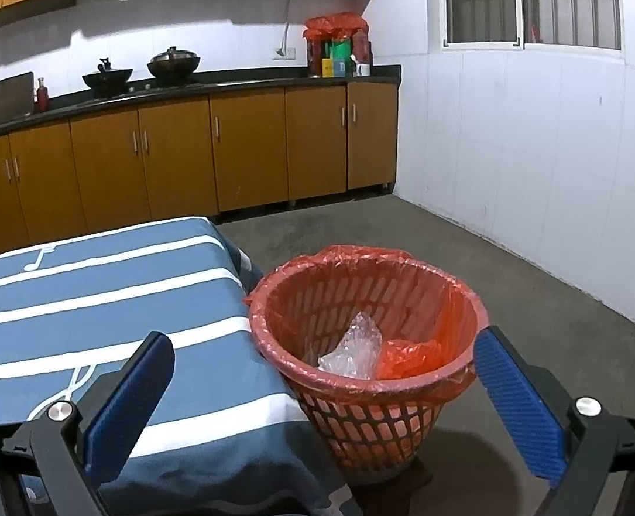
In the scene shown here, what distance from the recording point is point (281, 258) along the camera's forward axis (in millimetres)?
1604

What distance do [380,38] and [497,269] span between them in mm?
1633

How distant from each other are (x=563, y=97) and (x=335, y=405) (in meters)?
1.429

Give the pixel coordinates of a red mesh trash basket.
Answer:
(373, 411)

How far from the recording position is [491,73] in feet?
4.510

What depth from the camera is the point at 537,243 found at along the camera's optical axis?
1.392 m

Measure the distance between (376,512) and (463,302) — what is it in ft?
1.069

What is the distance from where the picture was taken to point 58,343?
339 mm

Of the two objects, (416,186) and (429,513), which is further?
(416,186)

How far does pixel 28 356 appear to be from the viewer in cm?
31.1

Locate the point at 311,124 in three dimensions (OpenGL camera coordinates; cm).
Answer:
(-3.8, 73.5, -190.5)

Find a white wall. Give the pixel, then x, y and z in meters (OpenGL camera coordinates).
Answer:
(560, 177), at (0.987, 0.309, -1.201)

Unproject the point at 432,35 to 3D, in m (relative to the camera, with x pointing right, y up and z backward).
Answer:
(0.635, 1.218, -1.650)

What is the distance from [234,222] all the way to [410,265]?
1.601 m

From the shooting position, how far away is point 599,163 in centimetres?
101.3

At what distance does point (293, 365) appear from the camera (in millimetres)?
326

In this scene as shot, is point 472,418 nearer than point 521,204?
Yes

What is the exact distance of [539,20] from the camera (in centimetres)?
117.7

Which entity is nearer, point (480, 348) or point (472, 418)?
point (480, 348)
